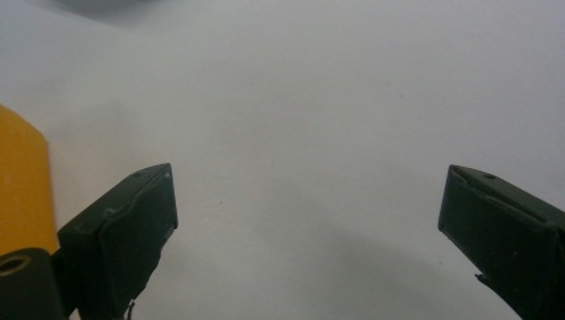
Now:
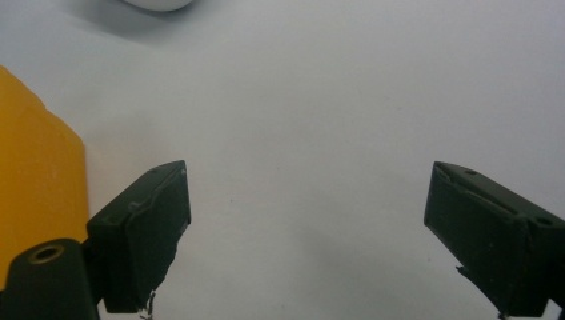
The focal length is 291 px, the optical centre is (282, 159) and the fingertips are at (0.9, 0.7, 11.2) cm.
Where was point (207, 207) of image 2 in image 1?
[194, 209]
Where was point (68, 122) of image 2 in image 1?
[26, 115]
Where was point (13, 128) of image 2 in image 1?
out of view
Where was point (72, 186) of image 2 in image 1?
[32, 190]
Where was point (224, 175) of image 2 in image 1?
[211, 173]
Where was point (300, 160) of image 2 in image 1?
[296, 155]
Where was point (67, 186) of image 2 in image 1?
[25, 191]
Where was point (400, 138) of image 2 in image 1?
[403, 129]
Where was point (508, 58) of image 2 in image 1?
[510, 45]
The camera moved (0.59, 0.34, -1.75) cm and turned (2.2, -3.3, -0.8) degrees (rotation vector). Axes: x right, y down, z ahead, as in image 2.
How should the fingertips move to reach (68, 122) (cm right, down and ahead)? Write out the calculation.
In image 1: (26, 115)
Lens distortion: small
Corrected for the turn = (26, 115) rotated by (-2.2, 3.3, 0.8) degrees = (56, 125)
Disparity in x = 56 - 68 = -12 px
Pixels from centre = 56 - 282 = -226 px
Depth = (focal length × move right - pixels from centre × move ahead) / disparity = (291 × 0.59 - (-226) × (-1.75)) / (-12) = (171.69 - 395.5) / (-12) = -223.81 / (-12) = 18.7 cm
Right of the camera ≈ -13.9 cm
Down from the camera ≈ -2.5 cm
From the fingertips = (right, down, depth) - fingertips = (-13.9, -2.5, 18.7) - (0.9, 0.7, 11.2) = (-14.8, -3.2, 7.5) cm
Would the fingertips close on that exact spot? no
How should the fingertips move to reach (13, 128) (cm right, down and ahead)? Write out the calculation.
In image 1: out of view, so can't triangulate
Depth ≈ 12.1 cm
Right of the camera = (x - centre x) × depth / focal length = (13 - 282) × 12.1 / 291 = -11.2 cm
Down from the camera = (y - centre y) × depth / focal length = (128 - 159) × 12.1 / 291 = -1.3 cm
From the fingertips = (right, down, depth) - fingertips = (-11.2, -1.3, 12.1) - (0.9, 0.7, 11.2) = (-12.1, -2.0, 0.9) cm
Would the fingertips close on that exact spot? no
